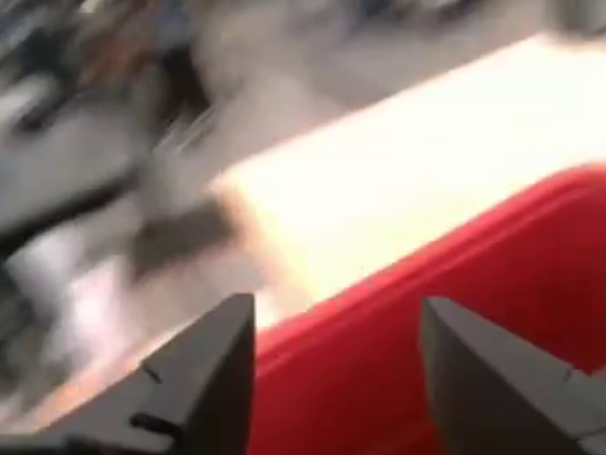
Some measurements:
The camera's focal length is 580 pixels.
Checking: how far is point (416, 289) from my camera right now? Approx. 38.6 cm.
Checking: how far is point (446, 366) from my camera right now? Approx. 9.1 cm.
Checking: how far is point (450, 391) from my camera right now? Approx. 8.9 cm.
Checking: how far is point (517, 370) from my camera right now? Approx. 7.5 cm.
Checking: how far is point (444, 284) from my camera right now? Approx. 39.7 cm.
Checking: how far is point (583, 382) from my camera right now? Approx. 7.2 cm.
